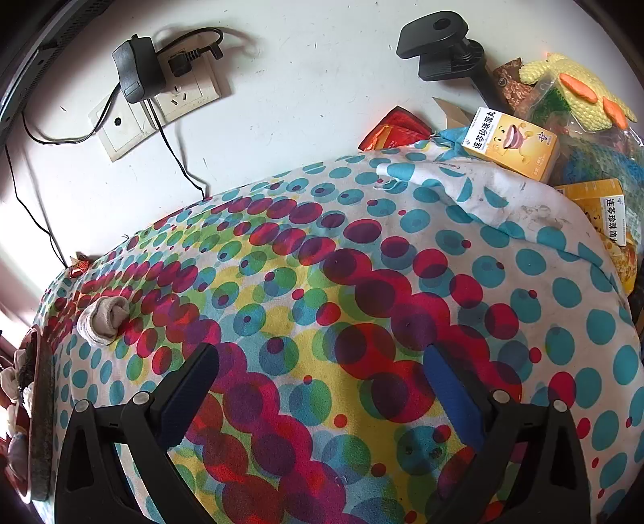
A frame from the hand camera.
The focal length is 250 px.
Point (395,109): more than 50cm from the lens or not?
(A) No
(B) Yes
(A) No
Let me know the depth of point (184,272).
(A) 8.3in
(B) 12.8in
(A) 8.3in
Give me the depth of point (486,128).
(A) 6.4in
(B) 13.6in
(A) 6.4in
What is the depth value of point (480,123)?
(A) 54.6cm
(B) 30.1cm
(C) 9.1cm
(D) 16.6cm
(D) 16.6cm
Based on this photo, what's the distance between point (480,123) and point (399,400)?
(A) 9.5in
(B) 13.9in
(A) 9.5in
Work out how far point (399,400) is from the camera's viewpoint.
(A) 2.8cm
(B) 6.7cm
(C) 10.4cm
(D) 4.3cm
(C) 10.4cm
